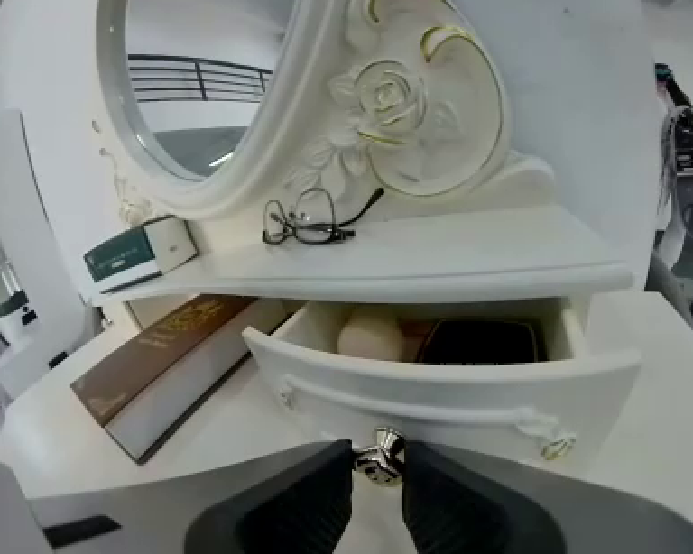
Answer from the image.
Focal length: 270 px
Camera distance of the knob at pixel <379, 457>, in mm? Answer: 92
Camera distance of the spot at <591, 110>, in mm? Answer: 160
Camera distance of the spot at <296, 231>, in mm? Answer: 299
